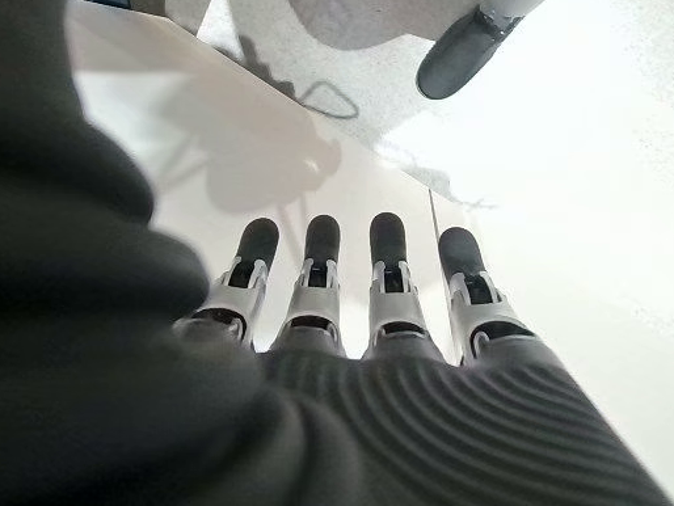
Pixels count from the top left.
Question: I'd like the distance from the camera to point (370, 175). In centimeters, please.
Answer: 40.7 cm

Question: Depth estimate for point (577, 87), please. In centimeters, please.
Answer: 52.2 cm

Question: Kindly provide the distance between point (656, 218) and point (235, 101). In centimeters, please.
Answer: 60.3 cm

